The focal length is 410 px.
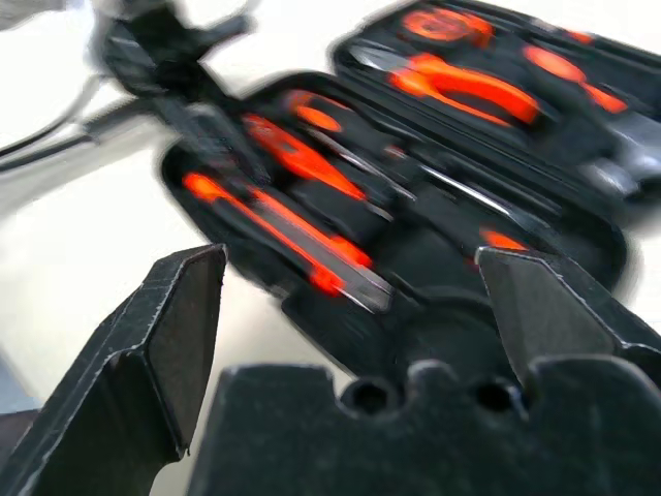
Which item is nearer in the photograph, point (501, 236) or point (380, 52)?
point (501, 236)

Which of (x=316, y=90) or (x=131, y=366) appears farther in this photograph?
(x=316, y=90)

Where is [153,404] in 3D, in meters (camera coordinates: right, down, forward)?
(-0.026, 0.024, 0.061)

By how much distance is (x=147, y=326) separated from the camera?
61 millimetres

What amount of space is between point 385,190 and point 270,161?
0.241 ft

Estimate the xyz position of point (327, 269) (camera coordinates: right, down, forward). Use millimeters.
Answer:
(1, 11, 199)

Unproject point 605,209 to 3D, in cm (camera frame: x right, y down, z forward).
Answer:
(13.4, -1.8, 19.3)

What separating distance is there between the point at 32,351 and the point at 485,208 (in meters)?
0.244

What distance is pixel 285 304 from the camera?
7.54 inches

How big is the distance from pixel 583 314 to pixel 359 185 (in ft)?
0.571

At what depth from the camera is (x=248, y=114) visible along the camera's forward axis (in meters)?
0.269

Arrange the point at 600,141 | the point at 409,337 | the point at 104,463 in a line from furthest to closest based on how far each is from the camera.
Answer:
the point at 600,141
the point at 409,337
the point at 104,463

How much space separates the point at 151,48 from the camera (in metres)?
0.236

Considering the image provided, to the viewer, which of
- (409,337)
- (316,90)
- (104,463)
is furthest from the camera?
(316,90)

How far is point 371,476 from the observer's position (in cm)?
4.0

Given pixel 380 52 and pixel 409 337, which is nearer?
pixel 409 337

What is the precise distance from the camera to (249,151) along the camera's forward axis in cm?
24.7

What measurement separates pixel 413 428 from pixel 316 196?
0.623ft

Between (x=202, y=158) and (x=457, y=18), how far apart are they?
0.718ft

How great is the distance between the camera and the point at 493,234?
0.199 metres

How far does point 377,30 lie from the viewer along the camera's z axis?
31.5 centimetres

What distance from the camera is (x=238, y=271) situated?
218 millimetres

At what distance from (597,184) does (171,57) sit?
0.244 meters
